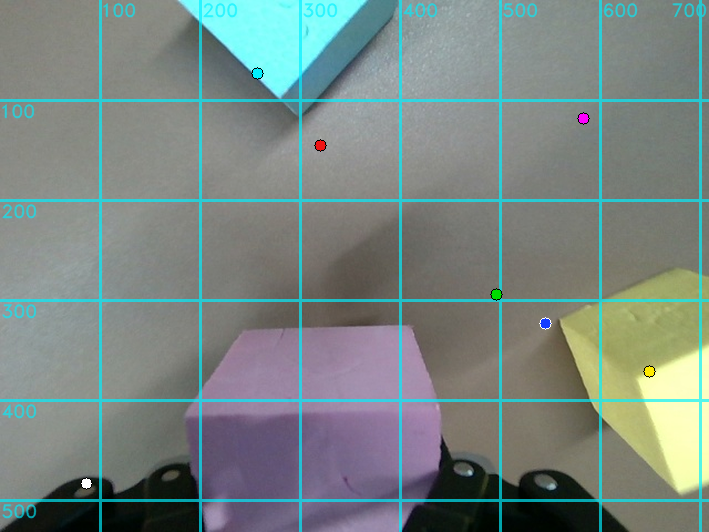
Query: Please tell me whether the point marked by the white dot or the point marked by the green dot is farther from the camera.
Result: The point marked by the green dot
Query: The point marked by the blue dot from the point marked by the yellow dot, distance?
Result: Around 57 millimeters
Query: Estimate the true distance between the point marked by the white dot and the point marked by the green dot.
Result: Around 173 millimeters
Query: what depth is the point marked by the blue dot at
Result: Around 212 millimeters
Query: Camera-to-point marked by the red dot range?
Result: Around 186 millimeters
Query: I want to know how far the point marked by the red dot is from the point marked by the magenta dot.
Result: Around 116 millimeters
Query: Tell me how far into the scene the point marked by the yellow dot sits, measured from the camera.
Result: Around 158 millimeters
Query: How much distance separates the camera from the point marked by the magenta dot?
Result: Around 187 millimeters
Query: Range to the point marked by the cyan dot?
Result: Around 124 millimeters
